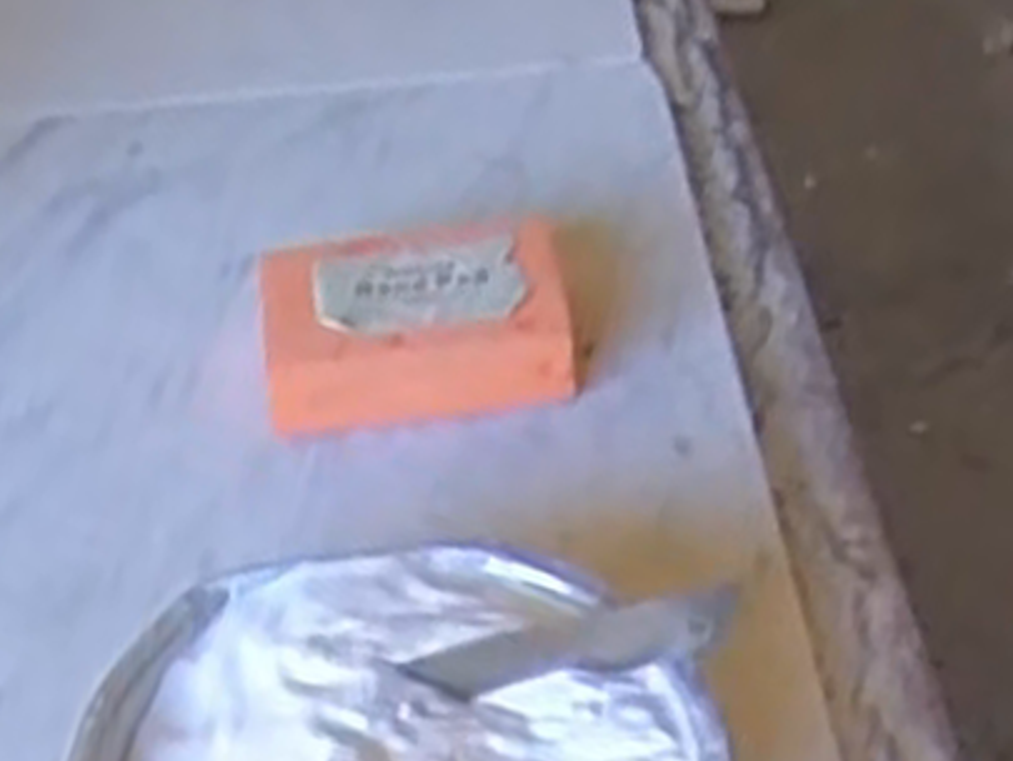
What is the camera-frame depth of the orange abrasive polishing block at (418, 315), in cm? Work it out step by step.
Opposite edges: (262, 347), (571, 307)
Physical size across the line of sight ≈ 9.7 cm
Size in the image = √((571 − 262)² + (347 − 307)²) = 312 px
Focal length ≈ 1990 px
Depth = focal length × physical size / size in the image = 1990 × 9.7 / 312 = 61.9 cm
